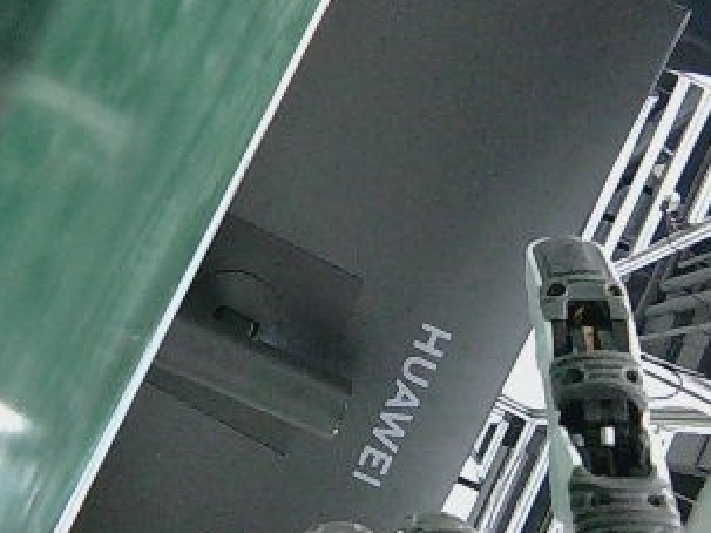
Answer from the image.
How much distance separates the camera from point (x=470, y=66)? Approximately 0.601 meters
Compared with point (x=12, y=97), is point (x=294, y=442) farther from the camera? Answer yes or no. Yes
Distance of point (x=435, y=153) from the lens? Approximately 0.612 meters
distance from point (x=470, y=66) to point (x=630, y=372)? Approximately 0.423 meters
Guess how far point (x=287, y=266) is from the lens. Approximately 0.641 meters
